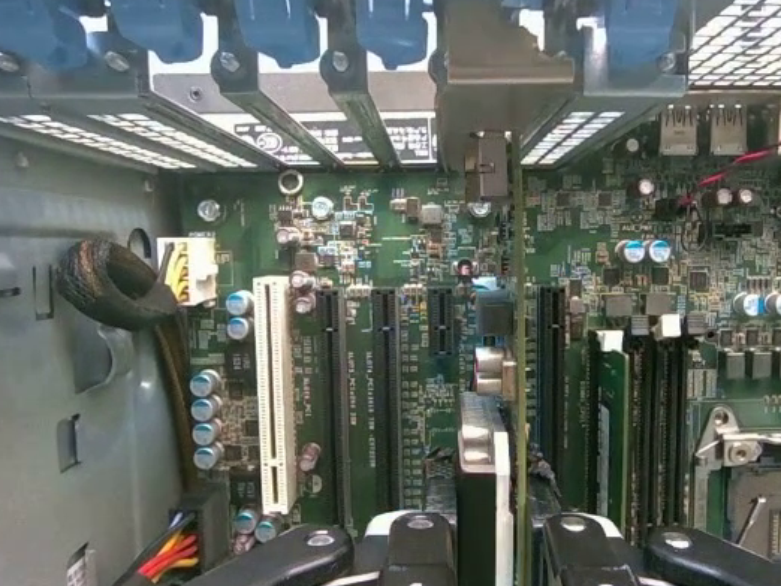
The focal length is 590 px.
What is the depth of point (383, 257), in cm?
22.1
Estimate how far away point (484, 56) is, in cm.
10.7
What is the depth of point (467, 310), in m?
0.22
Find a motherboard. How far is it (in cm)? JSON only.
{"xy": [383, 229], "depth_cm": 22.0}
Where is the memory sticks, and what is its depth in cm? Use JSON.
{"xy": [608, 408], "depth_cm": 20.8}
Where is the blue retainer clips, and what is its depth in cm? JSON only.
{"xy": [279, 5], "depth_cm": 9.5}
